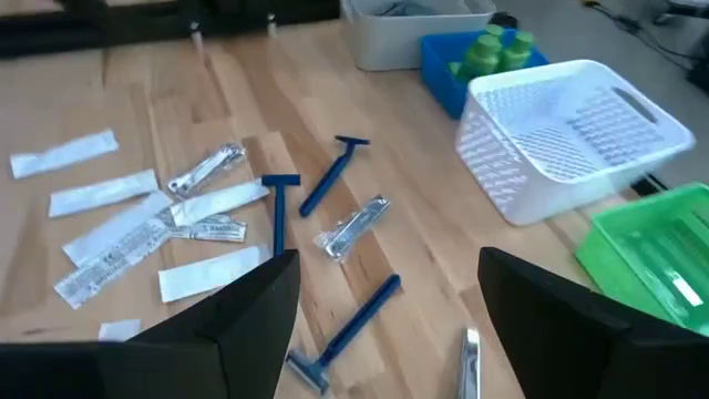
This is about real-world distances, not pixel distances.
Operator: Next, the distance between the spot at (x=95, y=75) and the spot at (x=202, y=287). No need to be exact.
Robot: about 33 cm
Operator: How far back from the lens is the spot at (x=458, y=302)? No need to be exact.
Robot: about 32 cm
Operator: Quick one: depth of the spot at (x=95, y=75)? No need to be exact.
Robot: about 44 cm
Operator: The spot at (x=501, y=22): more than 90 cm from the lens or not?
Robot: no
